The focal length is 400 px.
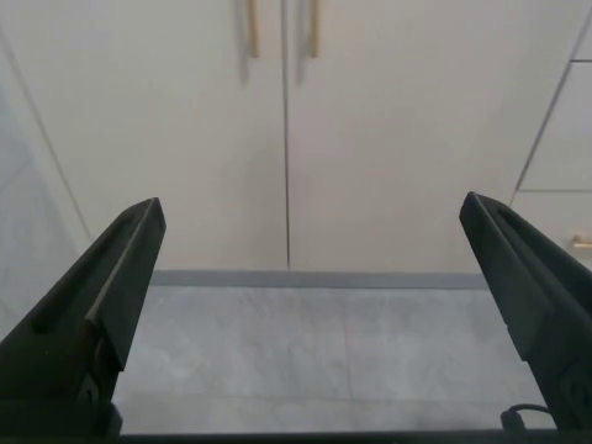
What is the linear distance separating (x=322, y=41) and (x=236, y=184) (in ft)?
0.90

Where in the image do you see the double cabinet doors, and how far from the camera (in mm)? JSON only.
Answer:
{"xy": [286, 125], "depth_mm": 632}

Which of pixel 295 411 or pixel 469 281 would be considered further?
pixel 469 281

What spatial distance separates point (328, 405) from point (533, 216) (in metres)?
0.51

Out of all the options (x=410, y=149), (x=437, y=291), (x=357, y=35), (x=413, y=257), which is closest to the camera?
(x=357, y=35)

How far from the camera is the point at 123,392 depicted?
74.0cm

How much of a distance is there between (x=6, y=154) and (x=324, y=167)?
0.50 m

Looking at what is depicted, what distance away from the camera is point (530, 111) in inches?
24.13

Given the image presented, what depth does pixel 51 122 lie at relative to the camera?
2.058ft

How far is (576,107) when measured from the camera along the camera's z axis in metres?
0.61

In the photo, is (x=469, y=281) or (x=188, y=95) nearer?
(x=188, y=95)

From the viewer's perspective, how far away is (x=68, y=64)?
572 mm

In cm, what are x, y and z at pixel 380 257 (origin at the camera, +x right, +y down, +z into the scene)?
(16.9, 7.2, 81.3)

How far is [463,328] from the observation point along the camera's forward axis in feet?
2.81

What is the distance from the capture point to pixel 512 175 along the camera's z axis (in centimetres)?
68.6

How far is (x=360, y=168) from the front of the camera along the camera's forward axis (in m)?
0.68

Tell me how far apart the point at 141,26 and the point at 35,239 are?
0.40 m

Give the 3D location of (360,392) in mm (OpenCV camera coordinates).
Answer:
(121, 321, 747)
